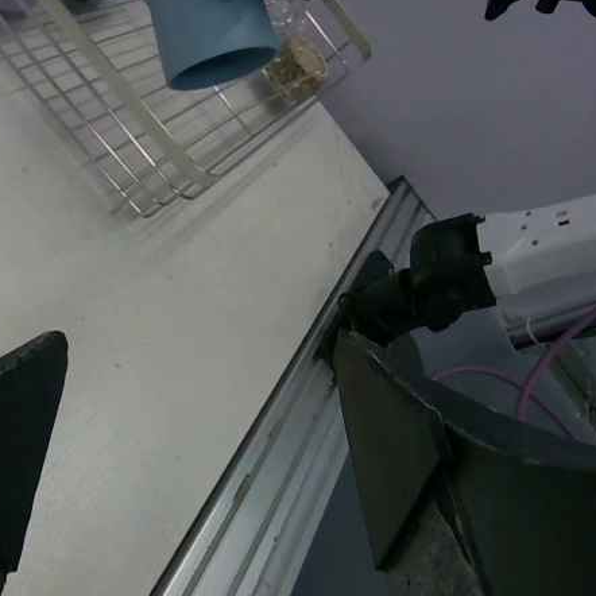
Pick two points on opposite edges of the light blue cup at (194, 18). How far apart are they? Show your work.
Real size: about 7.1 cm
Edge pixels: (153, 28), (262, 2)
Size in the image = sqrt((262 - 153)^2 + (28 - 2)^2) = 112 px
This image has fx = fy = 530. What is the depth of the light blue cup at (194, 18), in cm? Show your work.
Distance from the camera = focal length * real size / size in the image = 530 * 7.1 / 112 = 33.6 cm
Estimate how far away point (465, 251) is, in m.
0.473
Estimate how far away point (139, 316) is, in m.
0.409
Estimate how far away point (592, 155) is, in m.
0.661
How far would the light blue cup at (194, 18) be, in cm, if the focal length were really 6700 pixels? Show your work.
Distance from the camera = focal length * real size / size in the image = 6700 * 7.1 / 112 = 424.7 cm
